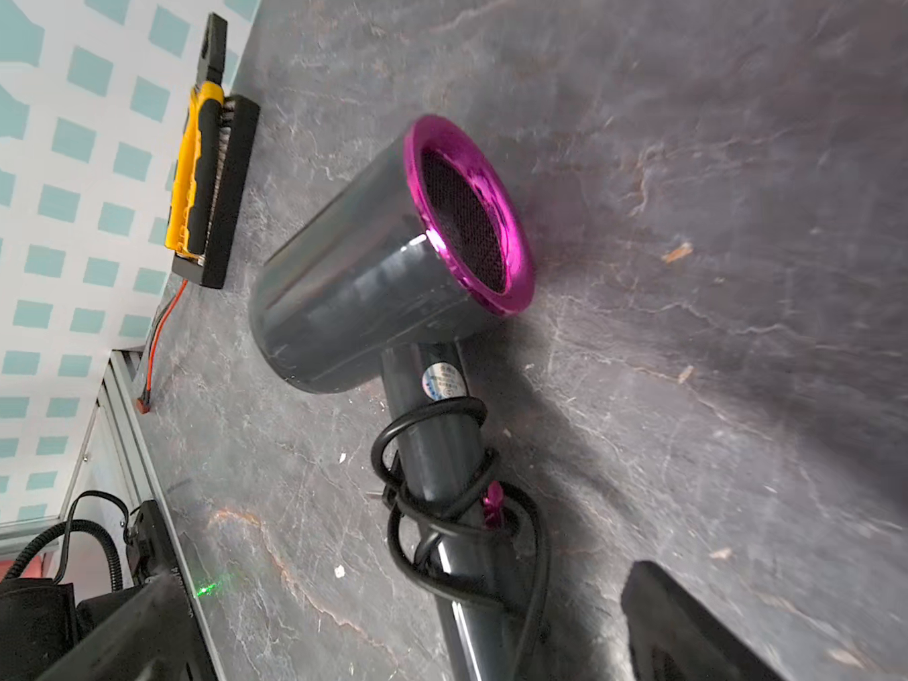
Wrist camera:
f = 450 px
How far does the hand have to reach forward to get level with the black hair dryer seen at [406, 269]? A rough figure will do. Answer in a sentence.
Only counting the approach direction, the black hair dryer seen at [406, 269] is forward of the fingertip plane by 8cm.

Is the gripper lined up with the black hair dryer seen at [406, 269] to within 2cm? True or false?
false

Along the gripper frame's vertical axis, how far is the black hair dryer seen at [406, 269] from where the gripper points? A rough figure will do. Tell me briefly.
You'd move 4cm up.

